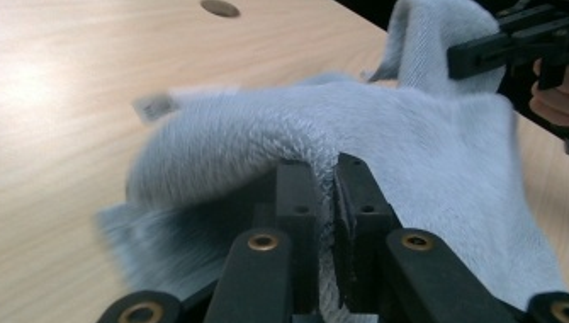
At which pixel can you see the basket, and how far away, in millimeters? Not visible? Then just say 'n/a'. n/a
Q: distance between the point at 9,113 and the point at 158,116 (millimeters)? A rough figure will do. 92
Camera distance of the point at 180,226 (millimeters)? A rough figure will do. 205
